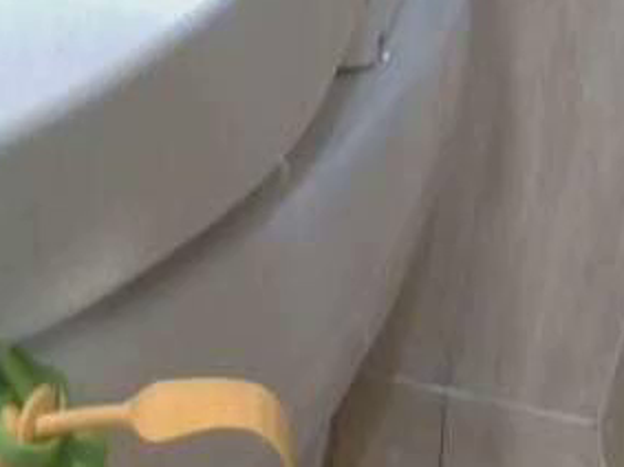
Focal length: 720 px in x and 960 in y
Query: Is the surface at (98, 192) out past 100 millimeters from the camera? Reply YES or NO.
Result: YES
Query: Find a green knot. Give the pixel, then the depth in millimeters.
Result: (27, 428), 195 millimeters
